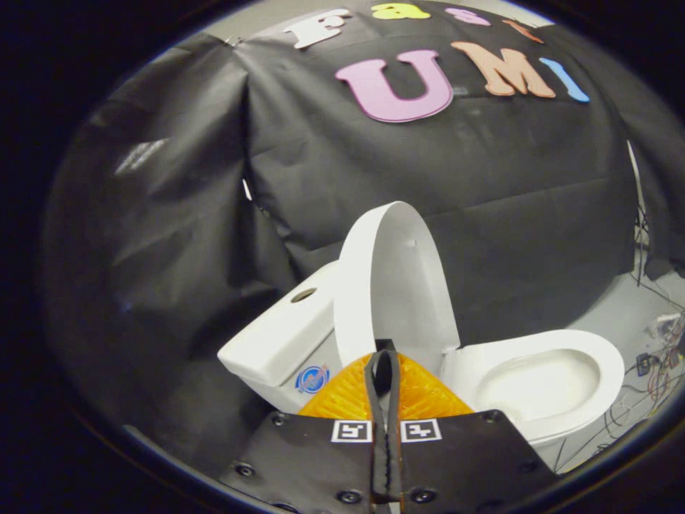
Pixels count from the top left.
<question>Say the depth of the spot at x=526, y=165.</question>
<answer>around 0.457m</answer>
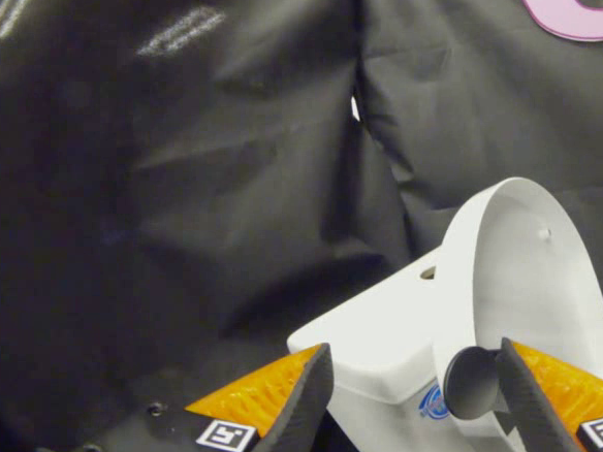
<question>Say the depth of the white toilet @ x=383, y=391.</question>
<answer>around 0.174m</answer>
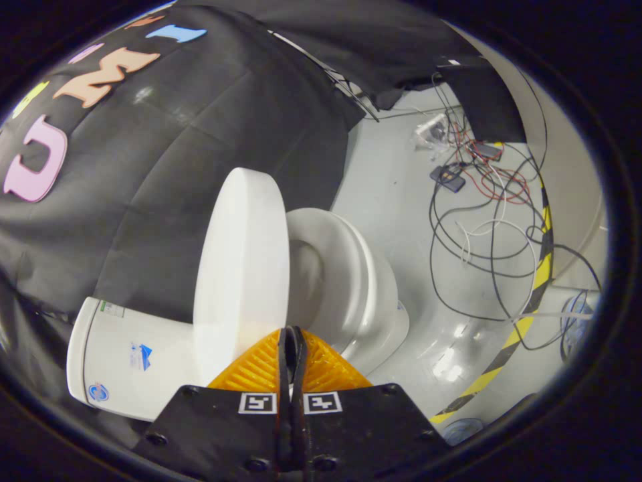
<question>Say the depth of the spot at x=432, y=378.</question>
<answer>around 0.375m</answer>
